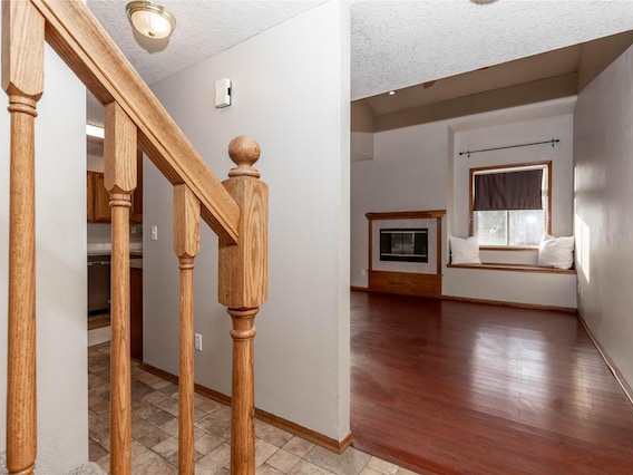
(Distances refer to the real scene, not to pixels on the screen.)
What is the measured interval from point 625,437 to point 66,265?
2.95 metres

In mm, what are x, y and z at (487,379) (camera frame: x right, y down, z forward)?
(1298, 1081, 2630)

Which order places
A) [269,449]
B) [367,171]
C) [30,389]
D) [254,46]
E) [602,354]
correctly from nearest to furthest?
[30,389]
[269,449]
[254,46]
[602,354]
[367,171]

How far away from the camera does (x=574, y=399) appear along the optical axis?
2.34 meters

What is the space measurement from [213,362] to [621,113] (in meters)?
3.63

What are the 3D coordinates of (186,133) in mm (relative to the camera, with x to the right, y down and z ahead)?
(-964, -772, 2520)

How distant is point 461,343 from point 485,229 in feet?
11.0

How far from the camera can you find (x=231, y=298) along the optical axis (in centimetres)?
82

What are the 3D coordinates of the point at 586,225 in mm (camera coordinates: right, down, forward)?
(3133, -135, 4039)

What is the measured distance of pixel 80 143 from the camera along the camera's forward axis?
1.43 m

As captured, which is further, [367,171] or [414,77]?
[367,171]

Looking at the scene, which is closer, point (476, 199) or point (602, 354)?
point (602, 354)

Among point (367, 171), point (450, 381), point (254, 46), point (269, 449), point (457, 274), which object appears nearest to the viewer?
point (269, 449)

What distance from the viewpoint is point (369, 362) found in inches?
116

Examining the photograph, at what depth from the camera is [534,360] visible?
303cm

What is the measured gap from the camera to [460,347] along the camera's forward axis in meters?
3.36

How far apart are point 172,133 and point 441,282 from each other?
5705 mm

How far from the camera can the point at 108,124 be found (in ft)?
1.99

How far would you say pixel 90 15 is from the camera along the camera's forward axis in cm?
54

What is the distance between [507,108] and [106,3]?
550 cm

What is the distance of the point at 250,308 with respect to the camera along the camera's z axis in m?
0.83

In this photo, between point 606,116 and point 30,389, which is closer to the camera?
point 30,389

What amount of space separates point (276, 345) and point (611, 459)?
180 cm
